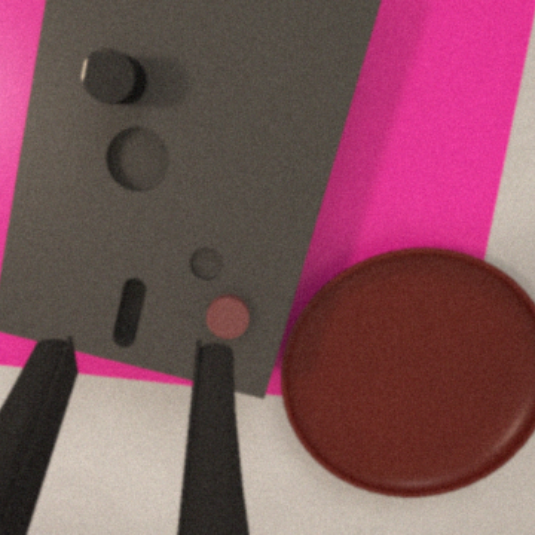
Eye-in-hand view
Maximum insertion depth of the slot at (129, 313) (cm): 1.9 centimeters
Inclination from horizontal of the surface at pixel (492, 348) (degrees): 0 deg
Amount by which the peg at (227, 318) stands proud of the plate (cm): 0.7 centimeters
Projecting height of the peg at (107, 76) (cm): 3.1 centimeters
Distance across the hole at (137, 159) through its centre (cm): 3.0 centimeters
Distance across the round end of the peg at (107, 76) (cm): 2.2 centimeters
